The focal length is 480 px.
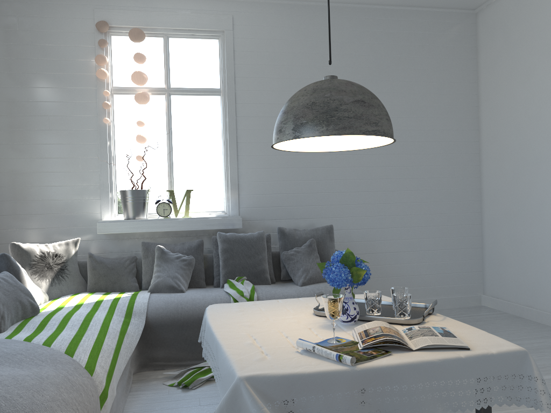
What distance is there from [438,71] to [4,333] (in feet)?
17.5

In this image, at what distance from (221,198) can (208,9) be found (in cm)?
211

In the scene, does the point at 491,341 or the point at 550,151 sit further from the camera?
the point at 550,151

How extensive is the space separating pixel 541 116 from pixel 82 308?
477cm

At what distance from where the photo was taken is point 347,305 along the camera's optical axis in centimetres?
230

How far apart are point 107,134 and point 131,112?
0.35m

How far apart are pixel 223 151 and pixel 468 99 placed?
3.13 m

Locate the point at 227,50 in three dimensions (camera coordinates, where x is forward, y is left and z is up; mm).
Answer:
(5364, 541, 1849)

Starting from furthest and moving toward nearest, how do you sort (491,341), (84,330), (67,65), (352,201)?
(352,201)
(67,65)
(84,330)
(491,341)

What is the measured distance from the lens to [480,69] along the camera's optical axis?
5.89 metres

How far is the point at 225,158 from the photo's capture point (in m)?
5.42

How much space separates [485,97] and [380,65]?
53.4 inches

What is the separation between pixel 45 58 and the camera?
501 centimetres

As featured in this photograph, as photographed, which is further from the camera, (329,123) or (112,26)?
(112,26)

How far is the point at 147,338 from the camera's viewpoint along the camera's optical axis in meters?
3.86

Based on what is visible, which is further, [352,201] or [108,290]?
[352,201]

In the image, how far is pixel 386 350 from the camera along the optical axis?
183 cm

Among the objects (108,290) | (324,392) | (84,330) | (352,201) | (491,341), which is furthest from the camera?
(352,201)

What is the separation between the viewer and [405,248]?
5.80 m

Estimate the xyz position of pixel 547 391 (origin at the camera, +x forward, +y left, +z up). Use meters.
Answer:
(1.72, -0.98, -0.64)

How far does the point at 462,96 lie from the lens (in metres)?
5.93

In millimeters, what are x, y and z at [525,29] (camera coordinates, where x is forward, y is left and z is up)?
(5107, -2681, 1991)

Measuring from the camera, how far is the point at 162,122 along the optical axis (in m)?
5.31
